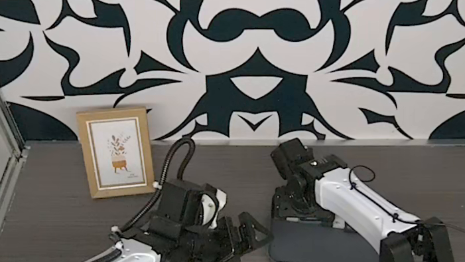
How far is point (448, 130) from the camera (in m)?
1.234
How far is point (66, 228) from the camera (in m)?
0.721
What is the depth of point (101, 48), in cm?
107.1
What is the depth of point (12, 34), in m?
1.034
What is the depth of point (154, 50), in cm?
107.7
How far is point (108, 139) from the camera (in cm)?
106.9
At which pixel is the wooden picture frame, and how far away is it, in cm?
(119, 153), 108.1 cm
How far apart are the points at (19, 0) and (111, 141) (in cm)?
32.0
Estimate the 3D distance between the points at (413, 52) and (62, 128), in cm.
83.4
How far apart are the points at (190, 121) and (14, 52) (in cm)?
40.8
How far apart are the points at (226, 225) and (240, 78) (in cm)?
43.6
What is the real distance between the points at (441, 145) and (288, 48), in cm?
47.9
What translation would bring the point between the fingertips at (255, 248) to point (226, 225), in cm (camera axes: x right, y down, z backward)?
-5.1, -4.6, 8.6
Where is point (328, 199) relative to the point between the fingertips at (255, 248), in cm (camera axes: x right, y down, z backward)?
10.9, -8.7, 10.8
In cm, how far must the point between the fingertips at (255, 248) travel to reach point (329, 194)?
18.5
